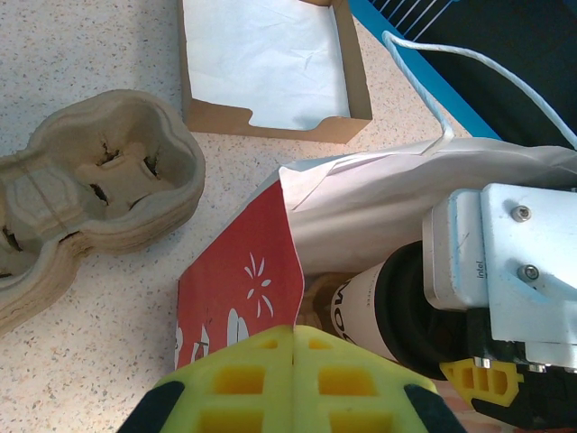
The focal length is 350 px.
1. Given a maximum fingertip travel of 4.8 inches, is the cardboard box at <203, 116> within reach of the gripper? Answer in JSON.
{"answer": false}
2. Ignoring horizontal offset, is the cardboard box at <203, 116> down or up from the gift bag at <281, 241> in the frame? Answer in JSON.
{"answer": "up"}
